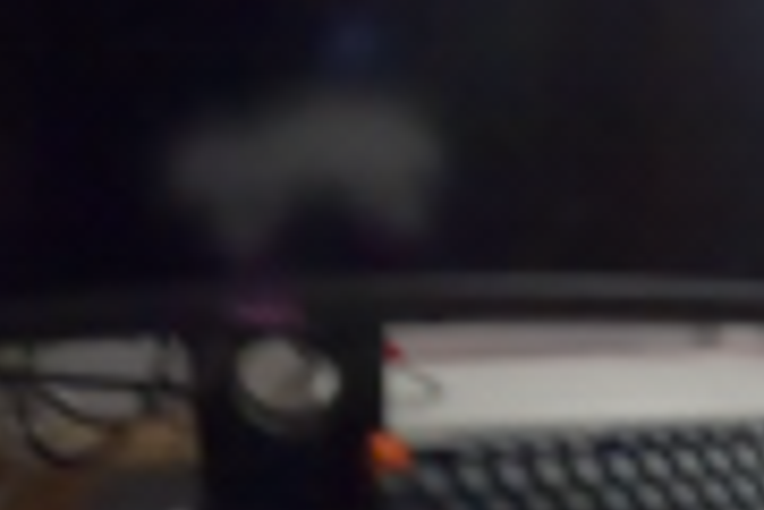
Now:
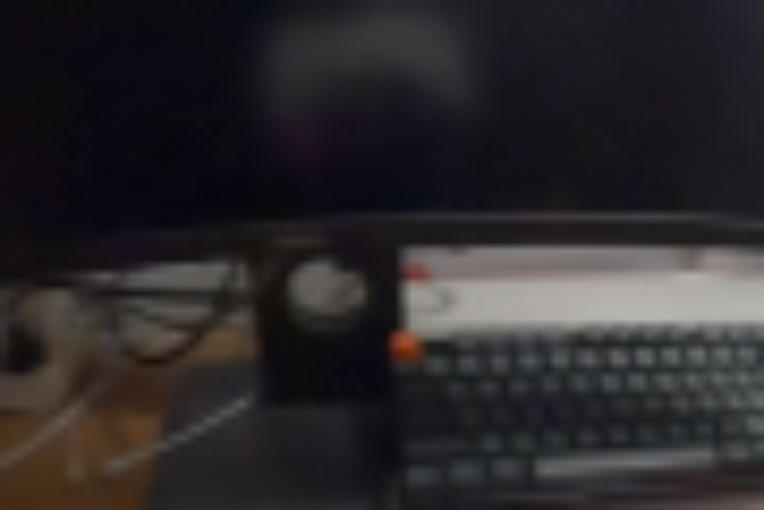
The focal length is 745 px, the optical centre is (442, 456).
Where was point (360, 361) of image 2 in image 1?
[326, 468]
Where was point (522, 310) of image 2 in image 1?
[526, 403]
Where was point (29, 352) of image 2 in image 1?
out of view
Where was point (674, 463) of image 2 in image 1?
out of view
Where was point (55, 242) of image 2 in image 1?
out of view
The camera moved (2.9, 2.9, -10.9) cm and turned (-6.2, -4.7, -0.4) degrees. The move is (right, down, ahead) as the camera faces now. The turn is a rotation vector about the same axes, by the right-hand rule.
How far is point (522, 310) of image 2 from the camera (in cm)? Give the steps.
In image 1: (526, 403)
Lens distortion: small
Corrected for the turn = (526, 403) rotated by (6.2, 4.7, 0.4) degrees = (591, 321)
Parallax in x = 591 - 522 = 69 px
Pixels from centre = 591 - 442 = 149 px
Depth = (focal length * move right - pixels from centre * move ahead) / parallax = (745 * 2.9 - 149 * (-10.9)) / 69 = (2160.5 - (-1624.1)) / 69 = 3784.6 / 69 = 54.8 cm
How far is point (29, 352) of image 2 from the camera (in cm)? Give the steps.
In image 1: out of view, so can't triangulate
Depth ≈ 54.1 cm
